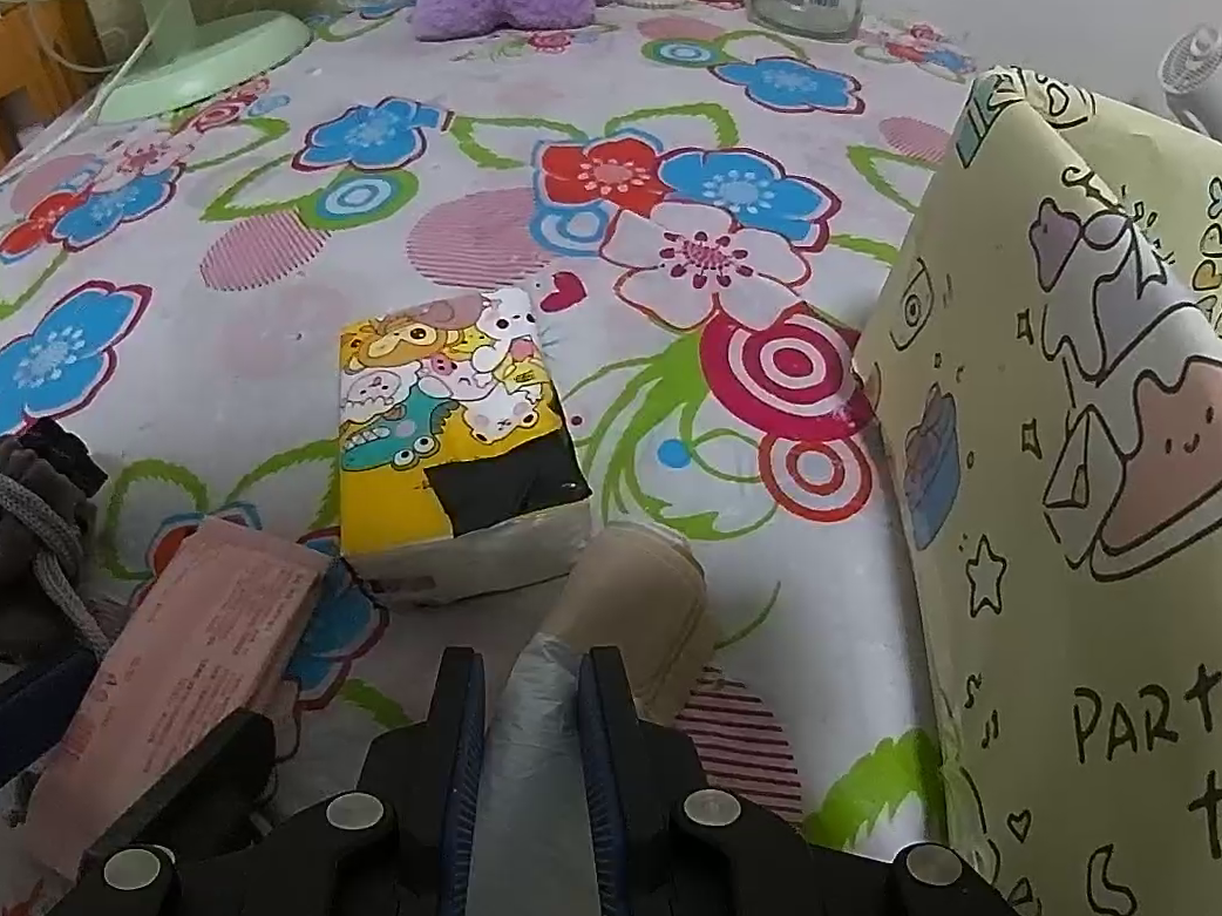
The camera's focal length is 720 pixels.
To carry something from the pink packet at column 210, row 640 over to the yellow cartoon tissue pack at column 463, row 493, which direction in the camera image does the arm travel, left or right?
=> right
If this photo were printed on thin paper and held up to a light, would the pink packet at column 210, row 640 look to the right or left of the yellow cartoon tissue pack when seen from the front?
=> left
